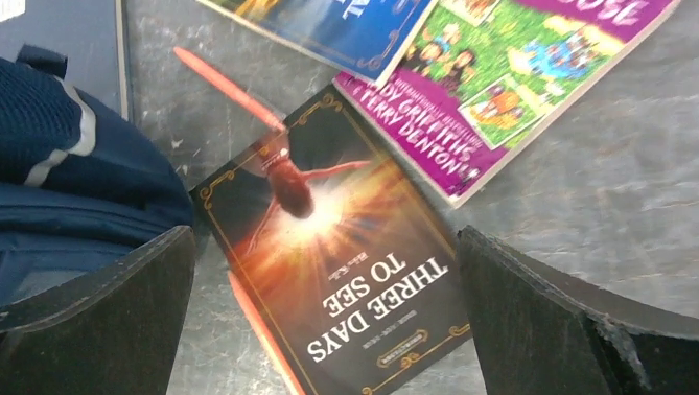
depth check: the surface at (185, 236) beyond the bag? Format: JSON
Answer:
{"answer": false}
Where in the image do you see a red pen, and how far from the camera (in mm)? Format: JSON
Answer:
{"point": [228, 88], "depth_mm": 365}
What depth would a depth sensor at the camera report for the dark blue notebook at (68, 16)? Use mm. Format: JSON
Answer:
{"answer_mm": 408}
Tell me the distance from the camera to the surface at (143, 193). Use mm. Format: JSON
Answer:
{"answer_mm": 291}
